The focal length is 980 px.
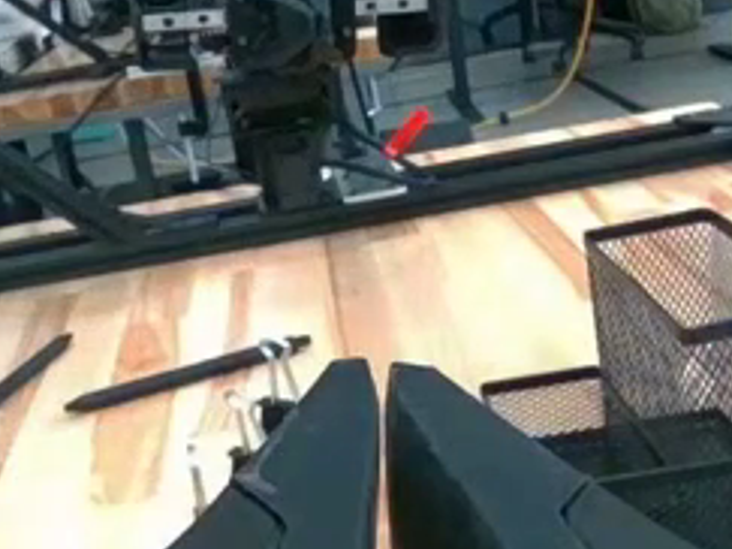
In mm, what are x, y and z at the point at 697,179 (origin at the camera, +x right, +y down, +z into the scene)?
(242, -70, 736)

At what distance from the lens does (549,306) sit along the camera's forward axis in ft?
1.892

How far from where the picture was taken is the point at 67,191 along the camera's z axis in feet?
2.377

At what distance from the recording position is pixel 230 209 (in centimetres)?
77.8

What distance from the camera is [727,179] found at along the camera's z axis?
725 millimetres

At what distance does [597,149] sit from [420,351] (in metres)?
0.337

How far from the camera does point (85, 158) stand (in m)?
1.804

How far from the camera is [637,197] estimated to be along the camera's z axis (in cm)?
72.2

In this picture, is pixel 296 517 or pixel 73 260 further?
pixel 73 260

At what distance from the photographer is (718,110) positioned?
82.5cm

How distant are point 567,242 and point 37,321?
36.6cm

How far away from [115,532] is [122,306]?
0.894 feet

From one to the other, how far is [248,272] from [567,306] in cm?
23.8

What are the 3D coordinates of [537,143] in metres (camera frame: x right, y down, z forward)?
(0.150, -0.117, 0.880)

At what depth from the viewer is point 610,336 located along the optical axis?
40.0 cm

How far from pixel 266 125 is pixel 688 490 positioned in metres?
0.480

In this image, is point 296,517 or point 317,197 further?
point 317,197

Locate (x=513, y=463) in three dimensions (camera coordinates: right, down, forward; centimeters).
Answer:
(1.2, 1.5, 8.1)

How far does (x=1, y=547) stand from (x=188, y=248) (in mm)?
349

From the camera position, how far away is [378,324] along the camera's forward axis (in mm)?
587
